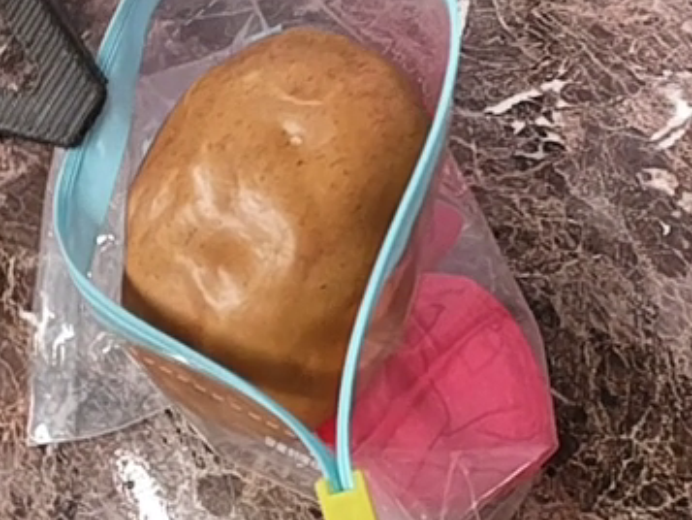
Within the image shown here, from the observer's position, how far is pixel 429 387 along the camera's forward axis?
154 millimetres

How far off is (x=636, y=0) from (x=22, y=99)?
0.288 meters

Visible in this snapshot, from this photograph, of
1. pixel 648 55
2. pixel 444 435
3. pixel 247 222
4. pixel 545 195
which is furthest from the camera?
pixel 648 55

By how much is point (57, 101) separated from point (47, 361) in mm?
167

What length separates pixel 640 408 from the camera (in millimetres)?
196

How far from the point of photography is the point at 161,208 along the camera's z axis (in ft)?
0.412

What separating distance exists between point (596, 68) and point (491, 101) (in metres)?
0.052

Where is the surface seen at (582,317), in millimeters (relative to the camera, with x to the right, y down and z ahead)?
(81, 19, 218)

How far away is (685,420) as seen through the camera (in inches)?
7.47

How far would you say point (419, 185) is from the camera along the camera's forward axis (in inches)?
4.50

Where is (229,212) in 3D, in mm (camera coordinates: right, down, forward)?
(-21, -9, 121)

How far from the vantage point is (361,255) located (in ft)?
0.395

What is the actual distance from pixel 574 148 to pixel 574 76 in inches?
1.68

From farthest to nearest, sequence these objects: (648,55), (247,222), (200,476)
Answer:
1. (648,55)
2. (200,476)
3. (247,222)

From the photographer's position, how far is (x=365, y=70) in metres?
0.126

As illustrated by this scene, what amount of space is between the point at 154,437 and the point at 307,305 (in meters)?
0.141

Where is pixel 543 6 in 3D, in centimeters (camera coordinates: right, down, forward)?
(9.8, -12.7, 30.6)

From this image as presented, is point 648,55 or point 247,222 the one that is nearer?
point 247,222

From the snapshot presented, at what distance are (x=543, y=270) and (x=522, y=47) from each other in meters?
0.121

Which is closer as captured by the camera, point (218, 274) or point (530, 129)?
point (218, 274)

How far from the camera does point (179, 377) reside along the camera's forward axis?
5.03 inches

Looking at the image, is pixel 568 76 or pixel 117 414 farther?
pixel 568 76

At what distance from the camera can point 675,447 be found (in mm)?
186
